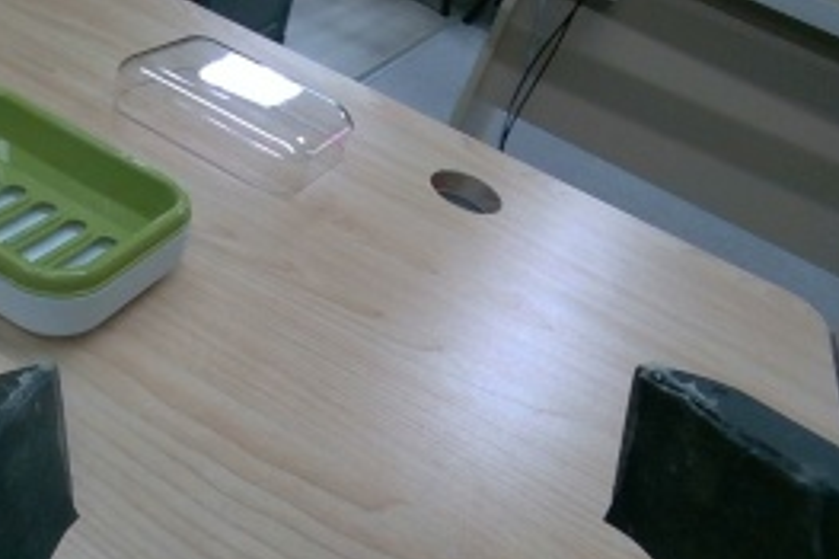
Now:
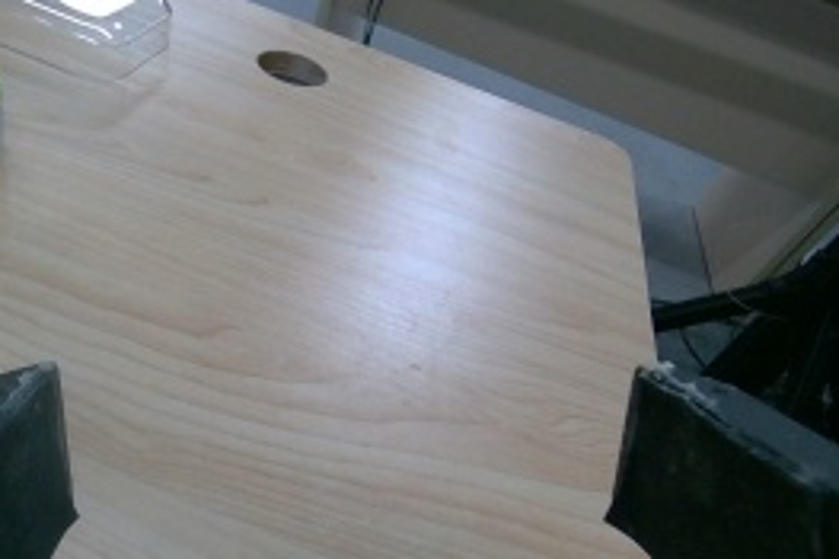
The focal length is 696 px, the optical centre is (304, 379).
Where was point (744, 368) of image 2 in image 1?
out of view
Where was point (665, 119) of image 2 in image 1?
[816, 245]
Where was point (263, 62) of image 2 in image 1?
[435, 181]
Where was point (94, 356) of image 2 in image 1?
[258, 524]
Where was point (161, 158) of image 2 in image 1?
[334, 286]
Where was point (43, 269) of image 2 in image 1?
[211, 411]
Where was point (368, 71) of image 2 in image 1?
[544, 201]
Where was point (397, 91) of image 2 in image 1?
[573, 225]
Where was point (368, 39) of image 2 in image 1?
[507, 135]
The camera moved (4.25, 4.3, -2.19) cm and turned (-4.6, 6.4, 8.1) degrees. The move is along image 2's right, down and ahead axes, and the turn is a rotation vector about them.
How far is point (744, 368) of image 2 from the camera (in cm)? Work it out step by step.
Match in image 1: out of view, so can't triangulate
Estimated depth ~ 133.7 cm
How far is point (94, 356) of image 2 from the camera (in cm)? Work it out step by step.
Match in image 1: (258, 524)
Lens distortion: small
With the camera's turn undone = (258, 524) rotated by (4.6, -6.4, -8.1) degrees = (197, 479)
Disparity in y = 479 - 356 = 123 px
Pixels from centre = 479 - 379 = 100 px
Depth = (focal length * move down - pixels from centre * move ahead) / disparity = (696 * 4.3 - 100 * (-2.19)) / 123 = (2992.8 - (-219)) / 123 = 3211.8 / 123 = 26.1 cm
